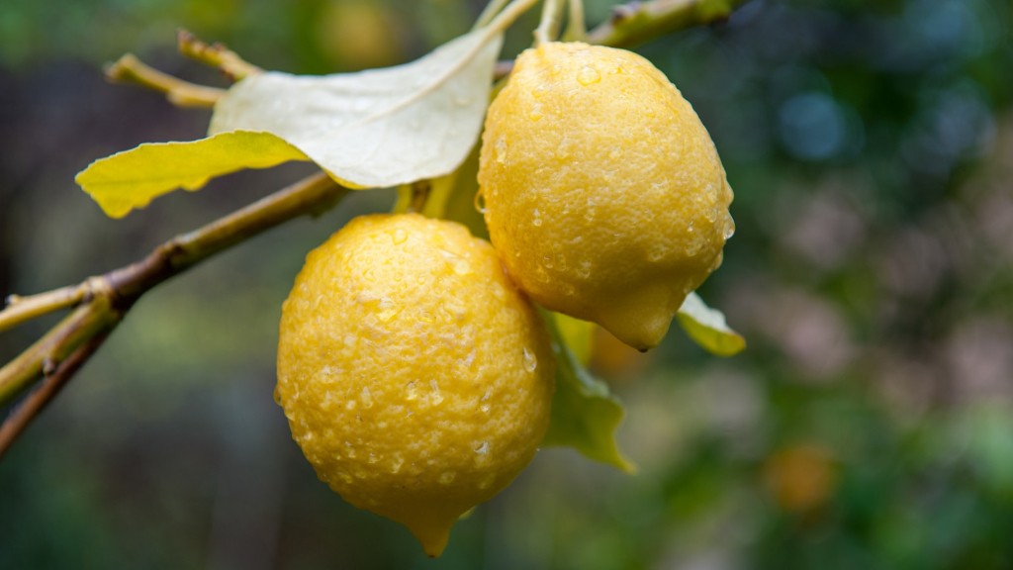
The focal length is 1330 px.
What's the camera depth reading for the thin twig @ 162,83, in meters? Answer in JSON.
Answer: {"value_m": 0.373}
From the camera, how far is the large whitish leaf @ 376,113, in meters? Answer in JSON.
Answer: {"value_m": 0.343}
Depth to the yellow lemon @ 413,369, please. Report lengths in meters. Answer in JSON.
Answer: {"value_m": 0.290}
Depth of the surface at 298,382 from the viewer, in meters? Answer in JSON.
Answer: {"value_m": 0.300}
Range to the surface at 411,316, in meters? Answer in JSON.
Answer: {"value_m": 0.292}
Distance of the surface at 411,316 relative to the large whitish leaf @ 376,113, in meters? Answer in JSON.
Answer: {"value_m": 0.073}
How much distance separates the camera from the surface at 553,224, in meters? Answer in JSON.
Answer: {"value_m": 0.288}
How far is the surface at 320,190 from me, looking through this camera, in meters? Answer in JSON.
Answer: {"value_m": 0.330}
